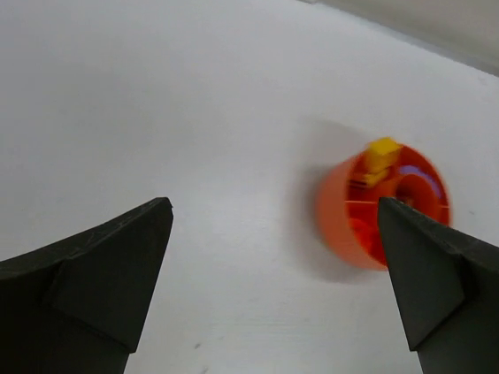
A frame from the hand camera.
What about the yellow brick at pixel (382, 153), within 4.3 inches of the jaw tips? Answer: No
